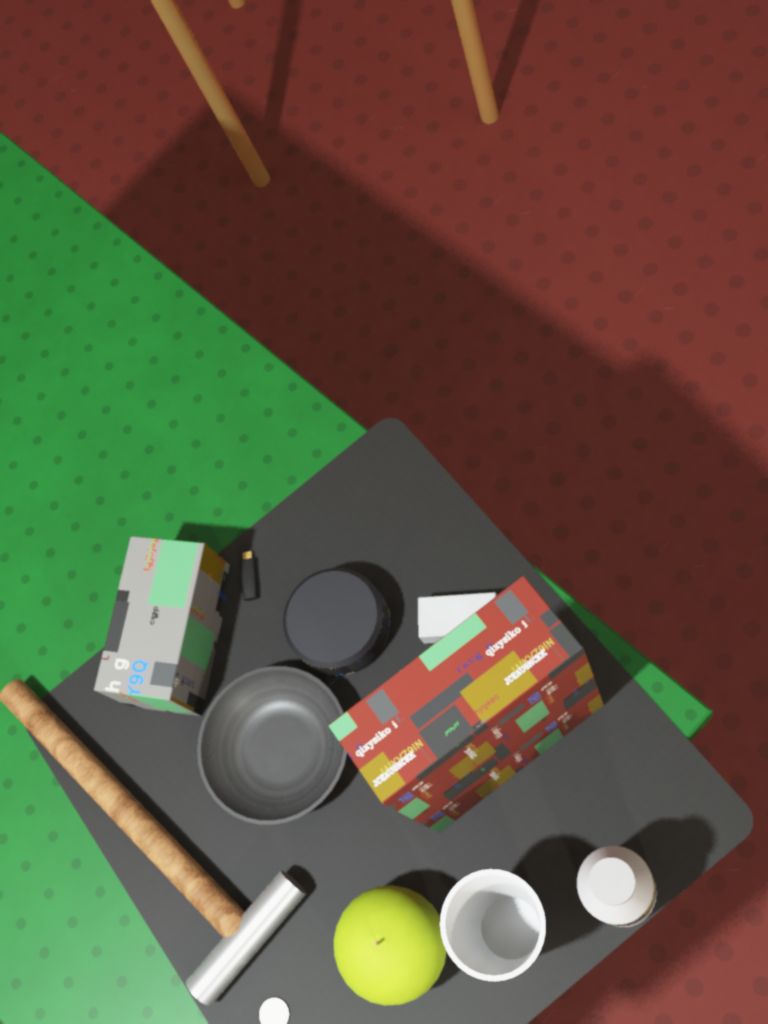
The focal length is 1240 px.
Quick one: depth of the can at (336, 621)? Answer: 1.01 metres.
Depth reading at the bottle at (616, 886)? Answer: 0.82 metres.
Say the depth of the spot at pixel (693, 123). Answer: 1.86 metres.
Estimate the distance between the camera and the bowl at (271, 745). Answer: 1.02 metres.
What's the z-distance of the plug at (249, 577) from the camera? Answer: 1.07 metres.
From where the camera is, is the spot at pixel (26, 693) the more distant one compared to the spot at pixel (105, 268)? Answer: Nope.
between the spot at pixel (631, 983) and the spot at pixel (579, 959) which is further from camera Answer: The spot at pixel (631, 983).
